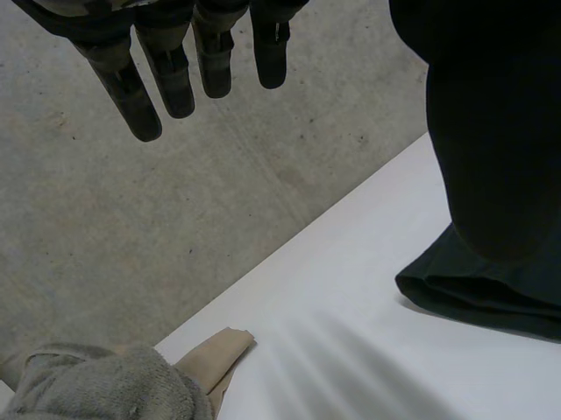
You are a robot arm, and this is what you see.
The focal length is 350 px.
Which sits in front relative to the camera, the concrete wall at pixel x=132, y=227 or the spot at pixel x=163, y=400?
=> the spot at pixel x=163, y=400
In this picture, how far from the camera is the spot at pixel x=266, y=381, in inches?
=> about 12.7 inches
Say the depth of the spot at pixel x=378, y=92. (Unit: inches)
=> about 29.1 inches
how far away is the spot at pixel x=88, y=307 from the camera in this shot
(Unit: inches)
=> about 23.5 inches
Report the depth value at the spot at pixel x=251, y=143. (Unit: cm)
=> about 66.7 centimetres
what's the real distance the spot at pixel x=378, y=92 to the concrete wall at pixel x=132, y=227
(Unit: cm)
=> about 56.8 centimetres
